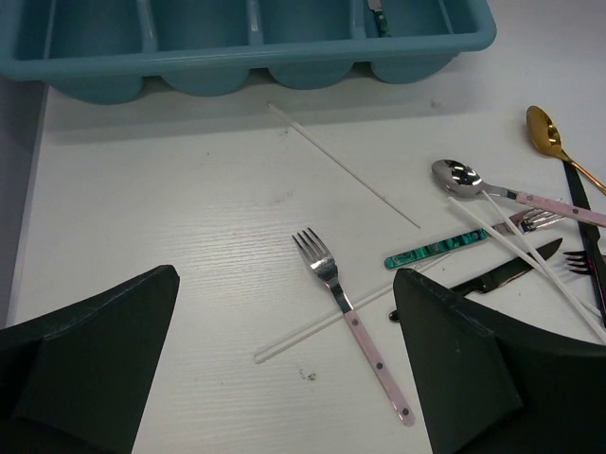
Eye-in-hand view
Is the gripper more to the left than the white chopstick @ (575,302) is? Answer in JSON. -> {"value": true}
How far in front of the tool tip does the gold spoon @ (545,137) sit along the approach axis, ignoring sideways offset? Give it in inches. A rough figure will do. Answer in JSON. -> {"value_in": 11}
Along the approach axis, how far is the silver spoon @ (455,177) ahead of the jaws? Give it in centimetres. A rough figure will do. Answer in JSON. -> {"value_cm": 22}
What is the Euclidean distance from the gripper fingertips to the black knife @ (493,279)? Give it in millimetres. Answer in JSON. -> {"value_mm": 317}
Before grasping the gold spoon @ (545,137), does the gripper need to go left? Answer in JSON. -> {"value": false}
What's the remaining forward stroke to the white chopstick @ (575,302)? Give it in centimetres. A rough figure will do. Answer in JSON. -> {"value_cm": 10}
